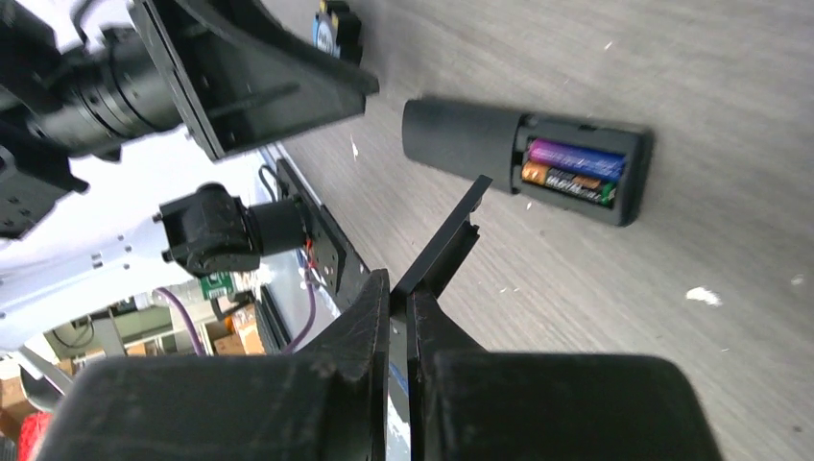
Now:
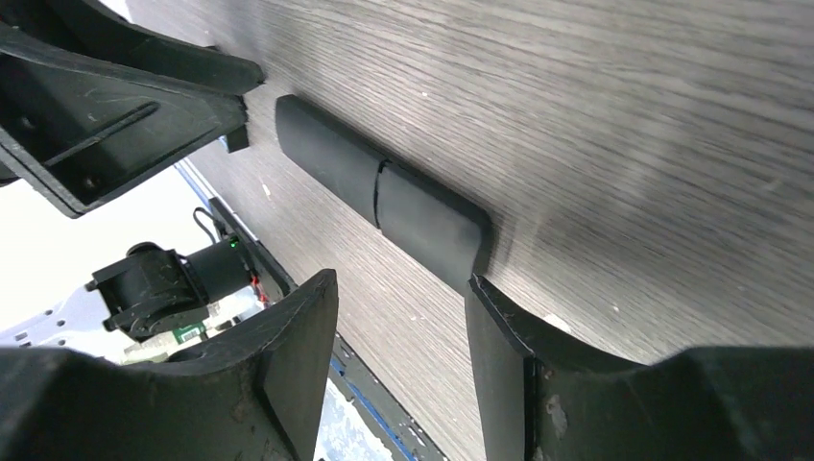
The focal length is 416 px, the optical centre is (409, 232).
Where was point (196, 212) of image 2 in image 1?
[262, 169]
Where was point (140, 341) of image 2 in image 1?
[194, 276]
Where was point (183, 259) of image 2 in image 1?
[246, 209]
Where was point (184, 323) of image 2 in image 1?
[235, 267]
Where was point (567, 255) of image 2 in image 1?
[745, 221]
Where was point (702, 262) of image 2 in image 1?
out of view
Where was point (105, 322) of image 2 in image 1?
[164, 253]
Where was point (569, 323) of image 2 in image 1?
[722, 296]
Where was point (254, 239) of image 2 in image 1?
[319, 203]
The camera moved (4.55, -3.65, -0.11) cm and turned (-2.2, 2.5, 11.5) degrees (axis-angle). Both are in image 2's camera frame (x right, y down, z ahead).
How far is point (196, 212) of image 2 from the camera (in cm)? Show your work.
Same point in image 1: (262, 169)
Lens distortion: small
With the camera's turn undone = (262, 169) rotated by (2.2, -2.5, -11.5) degrees = (229, 185)
Shift in x = 229 - 196 = 33 px
Pixels from centre = 229 - 409 = -180 px
Depth = (focal length * move right - pixels from centre * move ahead) / shift = (416 * 4.55 - (-180) * (-0.11)) / 33 = (1892.8 - 19.8) / 33 = 1873 / 33 = 56.8 cm
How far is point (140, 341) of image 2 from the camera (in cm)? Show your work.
Same point in image 1: (194, 276)
Lens distortion: small
With the camera's turn undone = (194, 276) rotated by (2.2, -2.5, -11.5) degrees = (184, 305)
Shift in x = 184 - 140 = 44 px
Pixels from centre = 184 - 409 = -225 px
Depth = (focal length * move right - pixels from centre * move ahead) / shift = (416 * 4.55 - (-225) * (-0.11)) / 44 = (1892.8 - 24.75) / 44 = 1868.05 / 44 = 42.5 cm
